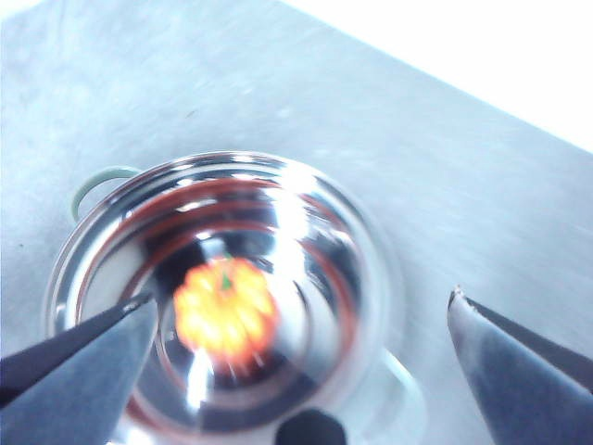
- Is 0.3 m more than the distance from the fingertips to the pot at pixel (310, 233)? Return a boolean.
- True
- With depth held fixed, what translation aligns the gripper with the orange pumpkin?
- To center the orange pumpkin on the tool axis, the gripper moves 0.056 m to the left and 0.100 m down.
- How far forward must the end effector still travel before its fingertips draw level with the orange pumpkin?
- Projected onto the approach axis, the distance from the fingertips to the orange pumpkin comes to 0.147 m.
